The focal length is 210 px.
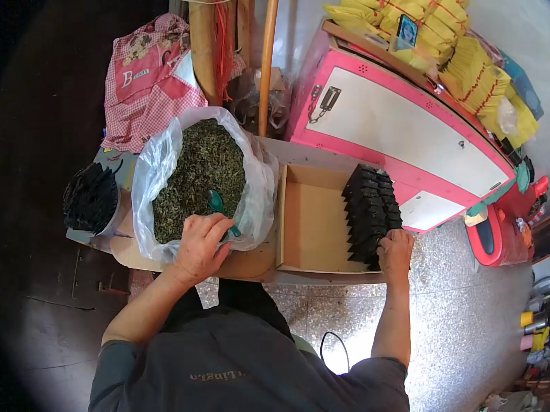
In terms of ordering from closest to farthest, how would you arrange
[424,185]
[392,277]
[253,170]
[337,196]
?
[392,277] < [253,170] < [337,196] < [424,185]

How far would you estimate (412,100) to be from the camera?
465 millimetres

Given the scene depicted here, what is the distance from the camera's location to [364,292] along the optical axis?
1076mm

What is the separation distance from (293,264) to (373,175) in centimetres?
32.9

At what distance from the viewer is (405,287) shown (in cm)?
35.8

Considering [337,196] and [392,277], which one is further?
[337,196]

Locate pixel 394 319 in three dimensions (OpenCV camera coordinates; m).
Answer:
(0.237, 0.236, 0.335)

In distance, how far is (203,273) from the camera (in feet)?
1.06

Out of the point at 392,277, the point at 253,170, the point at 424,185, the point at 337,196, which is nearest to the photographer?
the point at 392,277

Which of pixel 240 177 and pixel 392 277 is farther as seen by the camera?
pixel 240 177

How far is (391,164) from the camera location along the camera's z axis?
791 millimetres

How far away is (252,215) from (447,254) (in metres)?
1.76

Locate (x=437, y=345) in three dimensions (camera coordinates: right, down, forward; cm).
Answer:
(118.3, 108.6, 96.7)

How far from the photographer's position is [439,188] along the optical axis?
0.81 meters

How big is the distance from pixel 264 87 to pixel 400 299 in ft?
2.57

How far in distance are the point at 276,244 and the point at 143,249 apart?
319 millimetres

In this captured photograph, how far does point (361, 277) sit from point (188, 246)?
1.459 feet

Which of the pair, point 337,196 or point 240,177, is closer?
point 240,177

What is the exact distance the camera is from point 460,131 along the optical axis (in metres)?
0.50

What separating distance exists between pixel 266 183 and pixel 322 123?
294 millimetres

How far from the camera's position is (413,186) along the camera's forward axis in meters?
0.85

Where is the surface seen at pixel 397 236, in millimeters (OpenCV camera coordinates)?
(270, 69, 408)

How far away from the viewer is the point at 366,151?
76.0cm
